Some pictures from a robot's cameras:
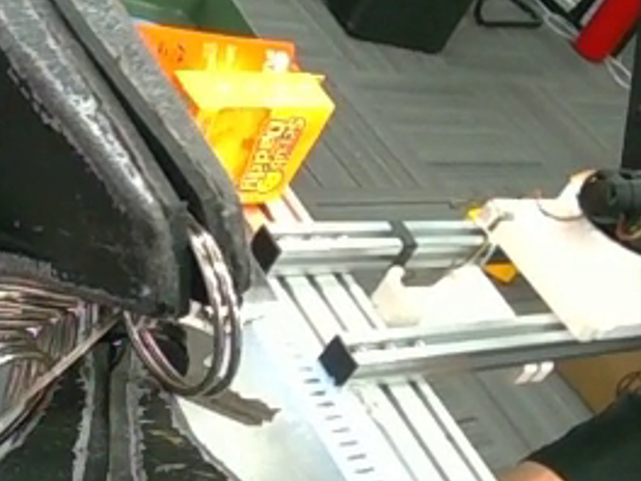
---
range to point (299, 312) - 80 cm
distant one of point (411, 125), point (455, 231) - point (411, 125)
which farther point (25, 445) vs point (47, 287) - point (47, 287)
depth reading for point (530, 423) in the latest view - 220 cm
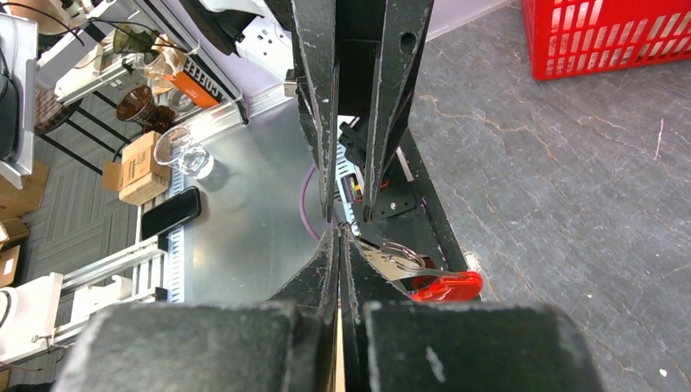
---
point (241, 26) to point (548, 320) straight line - 53 cm
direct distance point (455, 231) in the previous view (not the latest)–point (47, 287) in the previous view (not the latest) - 83 cm
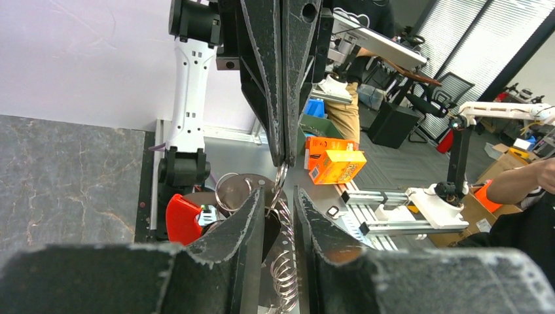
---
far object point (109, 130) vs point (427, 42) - point (427, 42)
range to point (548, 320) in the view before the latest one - 3 cm
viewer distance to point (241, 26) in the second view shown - 47 cm
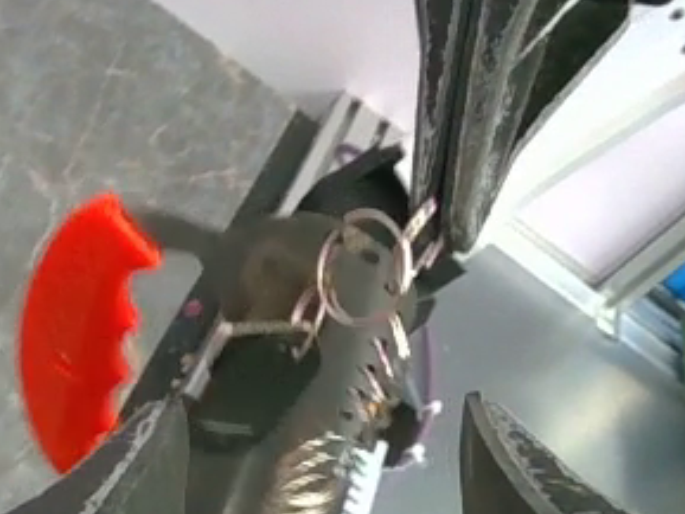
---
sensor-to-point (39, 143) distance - 62 cm
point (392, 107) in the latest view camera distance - 87 cm
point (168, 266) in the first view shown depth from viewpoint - 11 cm
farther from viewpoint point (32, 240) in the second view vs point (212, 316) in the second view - point (32, 240) in the second view
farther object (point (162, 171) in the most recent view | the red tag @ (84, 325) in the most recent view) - point (162, 171) in the most recent view
